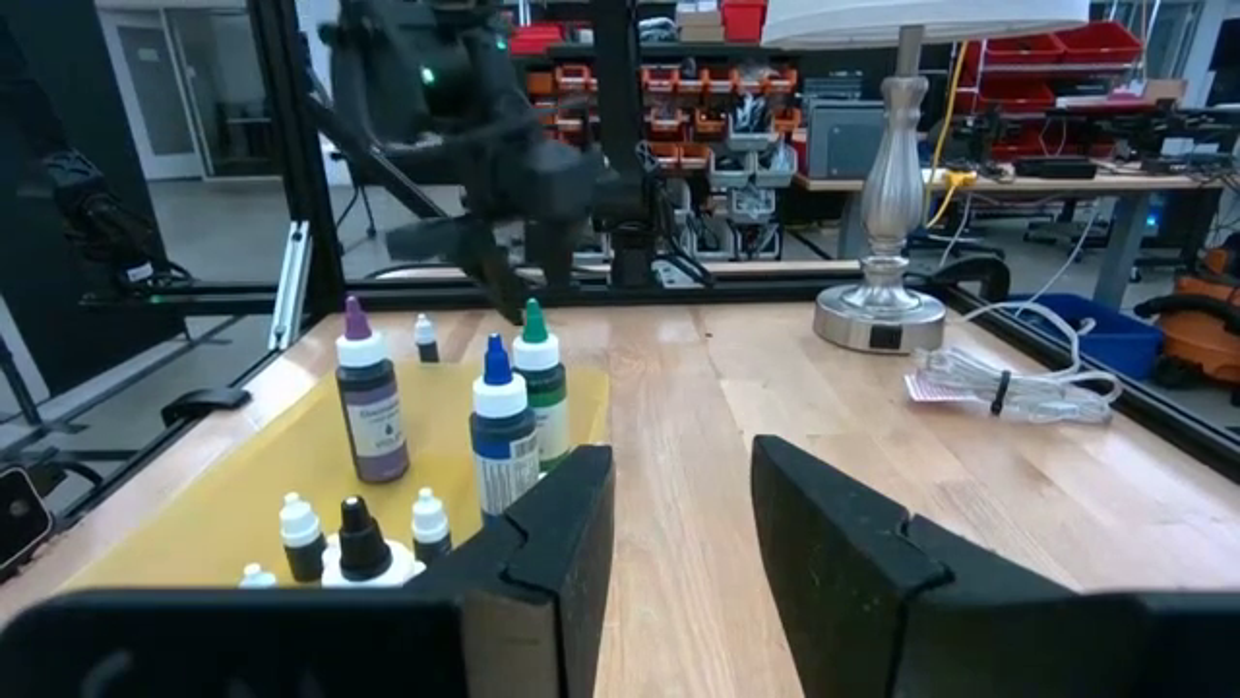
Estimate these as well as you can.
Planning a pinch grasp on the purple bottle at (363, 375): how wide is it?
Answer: approximately 3.4 centimetres
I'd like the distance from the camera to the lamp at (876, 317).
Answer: approximately 59.4 centimetres
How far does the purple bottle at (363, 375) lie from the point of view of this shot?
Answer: approximately 37.4 centimetres
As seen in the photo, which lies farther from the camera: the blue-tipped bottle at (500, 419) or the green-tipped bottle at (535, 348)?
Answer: the green-tipped bottle
